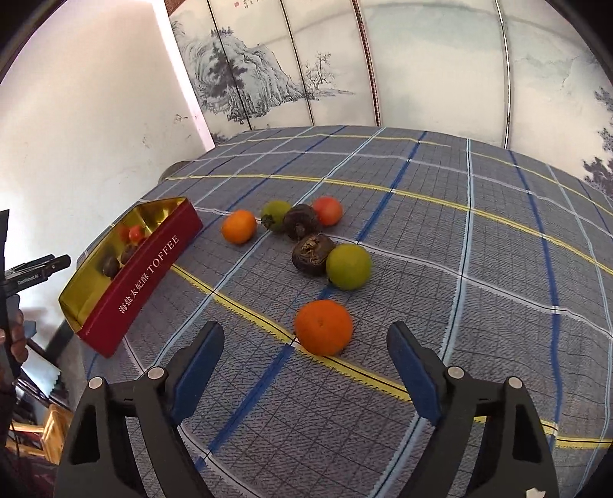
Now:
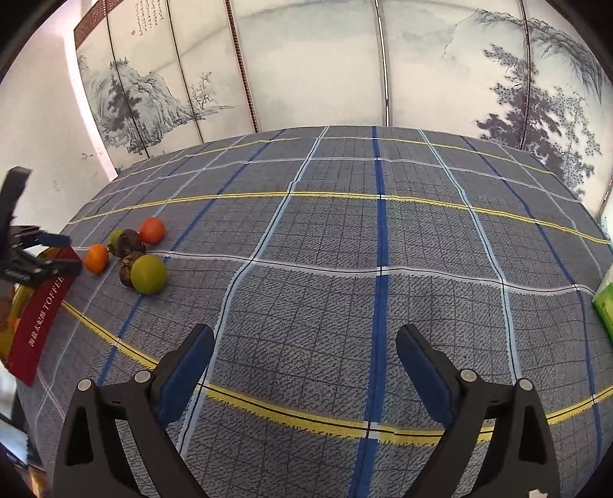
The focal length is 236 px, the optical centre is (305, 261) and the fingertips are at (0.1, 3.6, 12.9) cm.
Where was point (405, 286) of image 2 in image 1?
[568, 326]
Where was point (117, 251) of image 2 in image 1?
[279, 225]
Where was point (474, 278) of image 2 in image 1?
[600, 328]
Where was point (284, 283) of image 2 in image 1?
[495, 308]
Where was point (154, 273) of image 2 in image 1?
[364, 268]
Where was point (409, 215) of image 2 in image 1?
[562, 259]
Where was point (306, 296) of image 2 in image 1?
[512, 323]
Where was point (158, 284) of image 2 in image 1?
[365, 280]
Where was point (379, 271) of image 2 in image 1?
[553, 309]
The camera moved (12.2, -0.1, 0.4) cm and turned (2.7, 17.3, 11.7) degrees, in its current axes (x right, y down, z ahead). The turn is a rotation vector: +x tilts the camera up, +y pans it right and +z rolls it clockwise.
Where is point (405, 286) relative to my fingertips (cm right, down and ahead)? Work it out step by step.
In image 1: (568, 326)
Lens distortion: too large to triangulate
Depth ≈ 15.5 cm
Right of the camera ≈ 7.1 cm
Down from the camera ≈ 1.8 cm
Offset = (right, down, depth) - fingertips = (7.1, 1.8, 15.5) - (0.1, 3.6, 12.9) = (7.0, -1.8, 2.6) cm
Would the fingertips close on that exact spot? no
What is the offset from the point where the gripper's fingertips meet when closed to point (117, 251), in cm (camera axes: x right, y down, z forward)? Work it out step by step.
In image 1: (279, 225)
Lens distortion: too large to triangulate
Depth ≈ 21.0 cm
Right of the camera ≈ -21.8 cm
Down from the camera ≈ -1.1 cm
Offset = (right, down, depth) - fingertips = (-21.8, -1.1, 21.0) - (0.1, 3.6, 12.9) = (-21.9, -4.7, 8.1) cm
Would the fingertips close on that exact spot? no
